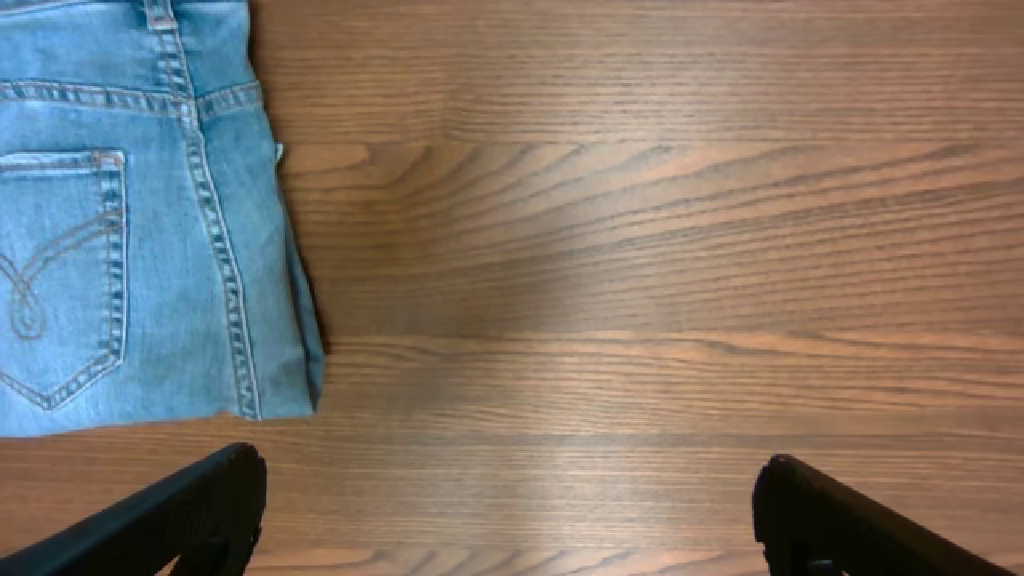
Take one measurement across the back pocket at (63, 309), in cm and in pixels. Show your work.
Actual span ≈ 14.1 cm
Edge pixels: (63, 152), (63, 404)
Span in the image = 404 − 152 = 252 px
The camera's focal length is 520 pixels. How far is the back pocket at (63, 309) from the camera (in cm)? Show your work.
Depth = focal length × actual span / span in the image = 520 × 14.1 / 252 = 29.1 cm
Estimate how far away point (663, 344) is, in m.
0.342
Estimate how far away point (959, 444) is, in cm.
35.3
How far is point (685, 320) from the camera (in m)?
0.339
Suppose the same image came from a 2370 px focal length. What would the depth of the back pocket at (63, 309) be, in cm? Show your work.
Depth = focal length × actual span / span in the image = 2370 × 14.1 / 252 = 132.6 cm
